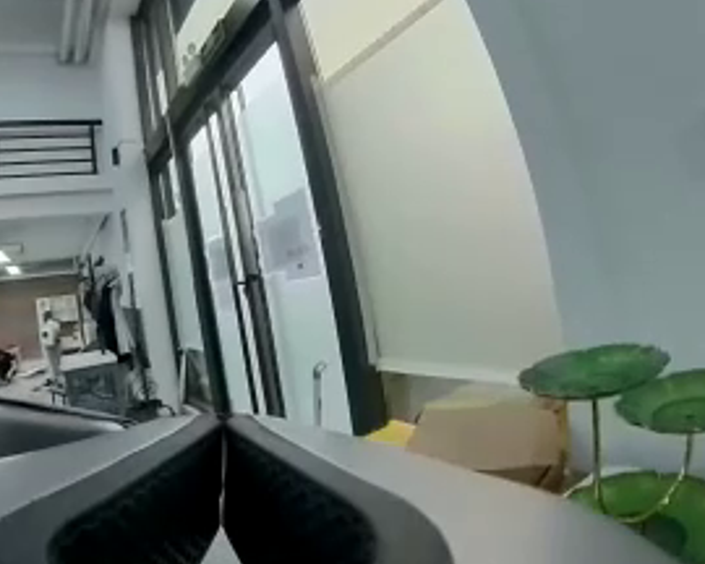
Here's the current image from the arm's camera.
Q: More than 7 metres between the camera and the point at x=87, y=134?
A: no
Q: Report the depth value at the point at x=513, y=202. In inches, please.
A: The point at x=513, y=202 sits about 46.7 inches away.
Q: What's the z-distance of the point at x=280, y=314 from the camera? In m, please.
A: Its depth is about 2.242 metres.
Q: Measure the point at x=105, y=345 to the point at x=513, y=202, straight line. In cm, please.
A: Around 365.5 centimetres, point to point.
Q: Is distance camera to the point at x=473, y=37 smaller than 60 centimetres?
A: no
